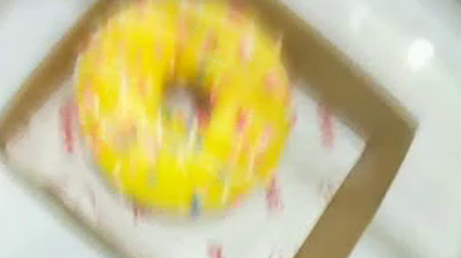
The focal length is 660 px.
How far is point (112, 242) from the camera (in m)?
0.264
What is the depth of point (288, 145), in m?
0.304
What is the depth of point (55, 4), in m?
0.293
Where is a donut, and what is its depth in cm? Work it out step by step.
Position in the image: (182, 79)
Edges: (77, 101), (289, 101)
Apparent span = 289 − 77 = 212 px
Physical span ≈ 8.9 cm
Depth = focal length × physical span / apparent span = 660 × 8.9 / 212 = 27.7 cm
